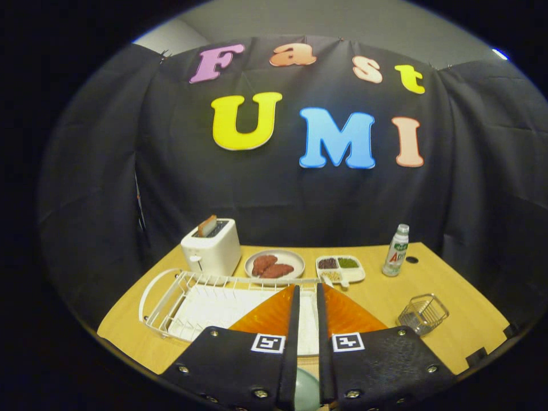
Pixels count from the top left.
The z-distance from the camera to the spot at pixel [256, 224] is 31.6 inches.
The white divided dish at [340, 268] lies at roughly 21.1 inches from the camera.
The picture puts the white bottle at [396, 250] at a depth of 17.3 inches.
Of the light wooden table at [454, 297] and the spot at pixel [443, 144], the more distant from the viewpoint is the spot at pixel [443, 144].
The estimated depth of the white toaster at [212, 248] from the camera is 18.4 inches.
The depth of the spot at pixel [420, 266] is 18.7 inches.
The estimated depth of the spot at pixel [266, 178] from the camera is 30.3 inches.
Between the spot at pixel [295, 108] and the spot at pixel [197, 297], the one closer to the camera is the spot at pixel [197, 297].
